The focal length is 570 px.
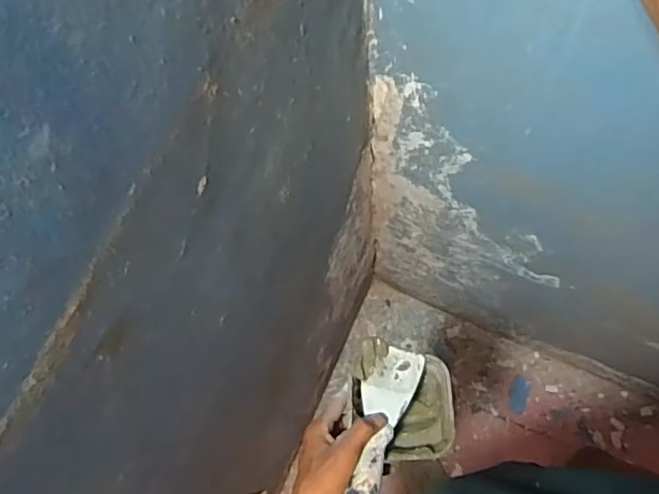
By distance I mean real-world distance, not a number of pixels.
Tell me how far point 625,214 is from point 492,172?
0.180 m

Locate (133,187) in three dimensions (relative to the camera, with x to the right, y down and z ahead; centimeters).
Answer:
(-10.6, -3.2, 32.3)

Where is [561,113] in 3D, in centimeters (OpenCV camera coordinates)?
(24.7, -14.1, 59.5)

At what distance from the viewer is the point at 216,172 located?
410mm

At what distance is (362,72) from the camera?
672 millimetres

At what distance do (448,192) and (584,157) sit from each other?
0.267 meters

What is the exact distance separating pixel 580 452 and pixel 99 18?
1454 mm

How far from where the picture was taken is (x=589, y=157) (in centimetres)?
63.5

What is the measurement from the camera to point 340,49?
55.2cm

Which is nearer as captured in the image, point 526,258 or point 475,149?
point 475,149

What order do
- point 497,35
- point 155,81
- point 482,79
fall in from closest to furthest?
point 155,81 → point 497,35 → point 482,79

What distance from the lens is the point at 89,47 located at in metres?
0.253

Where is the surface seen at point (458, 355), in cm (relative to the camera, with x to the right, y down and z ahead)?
(33.5, 28.0, 145.4)

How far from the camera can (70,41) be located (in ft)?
0.793

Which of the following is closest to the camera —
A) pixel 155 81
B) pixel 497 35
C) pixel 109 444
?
pixel 155 81

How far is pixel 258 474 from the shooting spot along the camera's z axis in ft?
3.112

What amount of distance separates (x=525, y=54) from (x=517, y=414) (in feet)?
3.571

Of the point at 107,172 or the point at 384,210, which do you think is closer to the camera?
the point at 107,172

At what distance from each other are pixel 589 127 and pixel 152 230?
1.523 feet

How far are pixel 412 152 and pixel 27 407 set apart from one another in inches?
24.16

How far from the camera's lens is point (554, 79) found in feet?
1.823

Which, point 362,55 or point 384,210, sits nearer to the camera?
point 362,55

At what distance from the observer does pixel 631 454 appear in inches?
52.41
